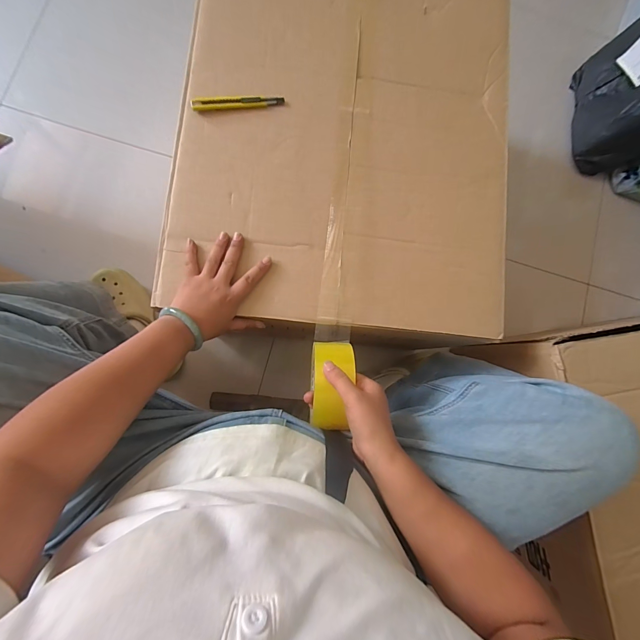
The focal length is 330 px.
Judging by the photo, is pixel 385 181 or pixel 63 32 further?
pixel 63 32

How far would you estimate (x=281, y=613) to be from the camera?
0.17 m

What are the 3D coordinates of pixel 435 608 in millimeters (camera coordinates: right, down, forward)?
(70, 174, 199)

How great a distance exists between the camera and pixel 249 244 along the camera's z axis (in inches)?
19.19

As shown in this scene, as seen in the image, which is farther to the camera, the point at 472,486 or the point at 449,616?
the point at 472,486

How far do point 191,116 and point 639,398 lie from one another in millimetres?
843

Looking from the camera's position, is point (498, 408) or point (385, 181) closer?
point (498, 408)

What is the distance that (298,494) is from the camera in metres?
0.29

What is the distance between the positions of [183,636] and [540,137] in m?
1.63

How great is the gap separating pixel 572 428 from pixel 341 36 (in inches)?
25.71

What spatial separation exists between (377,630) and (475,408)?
0.998 feet

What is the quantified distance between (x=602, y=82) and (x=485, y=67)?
632 millimetres

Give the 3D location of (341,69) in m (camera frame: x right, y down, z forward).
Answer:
(0.035, -0.405, 0.532)

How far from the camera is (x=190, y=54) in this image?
20.13 inches

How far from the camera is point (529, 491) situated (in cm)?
36.4

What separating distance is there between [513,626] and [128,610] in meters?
0.32

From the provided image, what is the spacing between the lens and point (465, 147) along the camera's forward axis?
0.54m

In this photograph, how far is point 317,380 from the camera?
404mm

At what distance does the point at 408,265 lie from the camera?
0.51m

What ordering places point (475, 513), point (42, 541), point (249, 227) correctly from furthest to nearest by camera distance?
point (249, 227)
point (475, 513)
point (42, 541)

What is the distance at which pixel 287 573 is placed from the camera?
0.19 meters

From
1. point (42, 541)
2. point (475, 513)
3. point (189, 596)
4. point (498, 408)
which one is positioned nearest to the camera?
point (189, 596)

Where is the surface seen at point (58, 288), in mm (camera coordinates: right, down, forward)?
(-435, -53, 548)
